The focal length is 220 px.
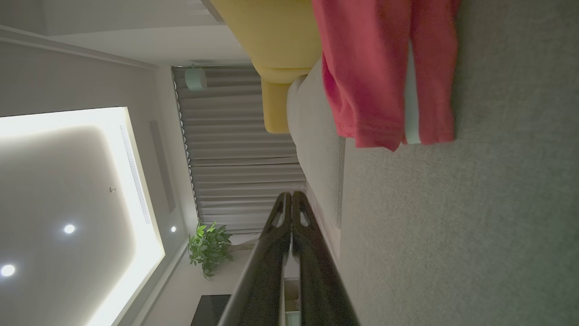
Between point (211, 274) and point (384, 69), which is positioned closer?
point (384, 69)

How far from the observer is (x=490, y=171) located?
0.117 metres

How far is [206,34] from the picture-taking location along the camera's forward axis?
1.709 m

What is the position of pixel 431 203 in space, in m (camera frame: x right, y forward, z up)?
(0.103, 0.161, -0.016)

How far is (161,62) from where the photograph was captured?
2.833 metres

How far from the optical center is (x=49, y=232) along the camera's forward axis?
1873 millimetres

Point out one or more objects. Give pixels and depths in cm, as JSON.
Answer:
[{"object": "green plant", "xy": [211, 247], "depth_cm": 327.9}, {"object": "grey curtain", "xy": [244, 149], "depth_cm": 364.8}]

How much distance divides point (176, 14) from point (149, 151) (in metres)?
2.177

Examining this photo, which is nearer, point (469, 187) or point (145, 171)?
point (469, 187)

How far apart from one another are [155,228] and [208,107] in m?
1.937

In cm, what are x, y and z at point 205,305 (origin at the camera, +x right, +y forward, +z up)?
(-105.0, 274.5, -154.2)

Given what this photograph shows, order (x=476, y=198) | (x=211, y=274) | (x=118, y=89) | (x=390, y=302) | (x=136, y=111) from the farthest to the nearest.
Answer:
(x=211, y=274)
(x=136, y=111)
(x=118, y=89)
(x=390, y=302)
(x=476, y=198)

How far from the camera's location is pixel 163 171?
3447 millimetres

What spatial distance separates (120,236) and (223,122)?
2.067m

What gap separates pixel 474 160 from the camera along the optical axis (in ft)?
0.414

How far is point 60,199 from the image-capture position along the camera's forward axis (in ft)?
6.532

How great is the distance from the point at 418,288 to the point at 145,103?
12.215 feet

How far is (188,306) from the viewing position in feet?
9.118
